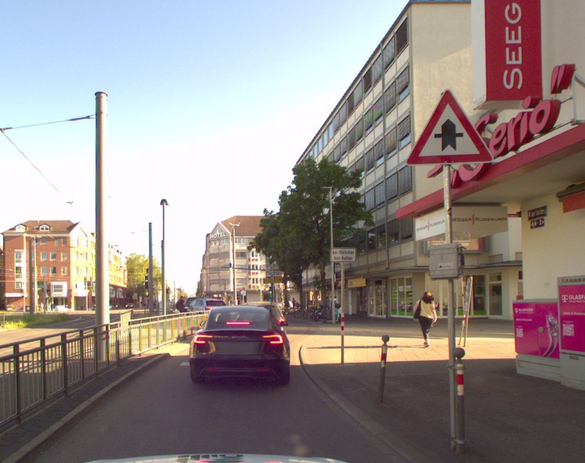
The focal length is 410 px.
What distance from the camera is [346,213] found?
1276 inches

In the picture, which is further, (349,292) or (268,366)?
(349,292)

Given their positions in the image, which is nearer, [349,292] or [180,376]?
[180,376]

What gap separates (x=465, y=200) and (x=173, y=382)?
6.69 m

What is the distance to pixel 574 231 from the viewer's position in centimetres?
813

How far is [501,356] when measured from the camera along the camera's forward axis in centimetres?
1093

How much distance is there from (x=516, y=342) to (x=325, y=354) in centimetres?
432

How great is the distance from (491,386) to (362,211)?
884 inches

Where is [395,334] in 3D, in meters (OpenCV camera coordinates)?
(4.17, 4.38, 18.23)

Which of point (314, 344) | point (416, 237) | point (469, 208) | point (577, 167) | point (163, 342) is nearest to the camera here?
point (577, 167)

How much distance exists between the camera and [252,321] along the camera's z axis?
274 inches

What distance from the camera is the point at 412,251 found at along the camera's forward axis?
28.3 meters

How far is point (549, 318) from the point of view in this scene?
7.89 meters

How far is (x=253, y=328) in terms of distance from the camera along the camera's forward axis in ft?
22.4

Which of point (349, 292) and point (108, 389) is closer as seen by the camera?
point (108, 389)

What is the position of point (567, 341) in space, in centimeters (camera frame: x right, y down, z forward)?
(422, 179, 737)

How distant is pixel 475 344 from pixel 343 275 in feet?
84.5

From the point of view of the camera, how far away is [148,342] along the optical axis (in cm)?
1009

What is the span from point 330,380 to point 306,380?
476 millimetres

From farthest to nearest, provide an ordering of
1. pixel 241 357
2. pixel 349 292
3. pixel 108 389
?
pixel 349 292
pixel 241 357
pixel 108 389

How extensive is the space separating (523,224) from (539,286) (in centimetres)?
124

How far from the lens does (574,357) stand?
7205 millimetres

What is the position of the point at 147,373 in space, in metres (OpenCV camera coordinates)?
(-3.03, 2.89, 7.83)
